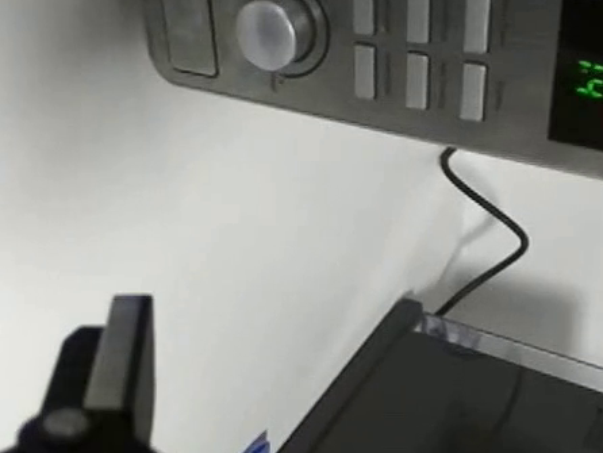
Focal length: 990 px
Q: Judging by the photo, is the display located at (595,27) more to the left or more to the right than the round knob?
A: Right.
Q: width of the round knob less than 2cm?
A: Nope.
